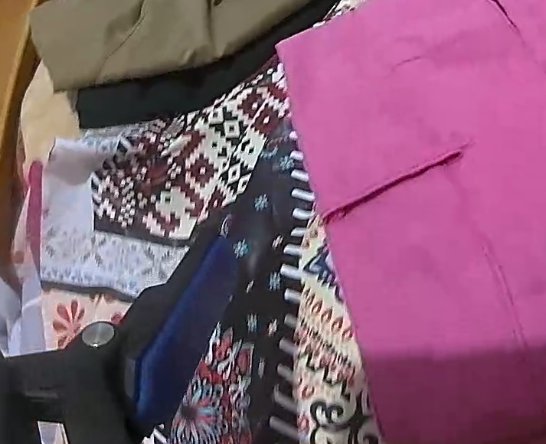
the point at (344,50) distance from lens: 18.6 centimetres
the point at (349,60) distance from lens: 18.2 centimetres
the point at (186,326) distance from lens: 9.4 centimetres
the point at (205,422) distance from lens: 20.4 centimetres
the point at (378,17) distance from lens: 18.6 centimetres
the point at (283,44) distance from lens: 20.3 centimetres
